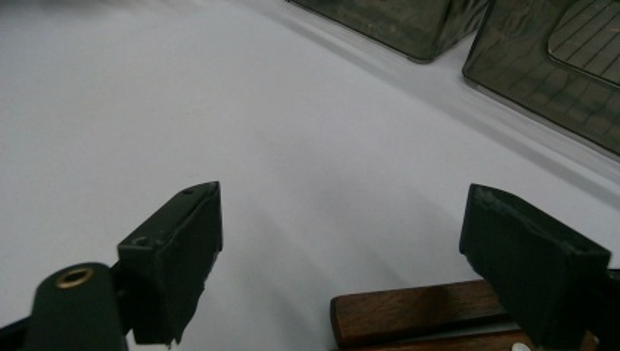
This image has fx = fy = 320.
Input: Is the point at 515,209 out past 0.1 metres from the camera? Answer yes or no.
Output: no
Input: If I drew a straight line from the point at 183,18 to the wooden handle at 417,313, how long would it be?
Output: about 0.271 metres
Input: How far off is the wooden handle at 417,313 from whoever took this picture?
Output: about 0.105 metres
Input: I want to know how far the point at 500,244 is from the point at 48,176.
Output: about 0.199 metres
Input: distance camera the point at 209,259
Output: about 0.083 metres
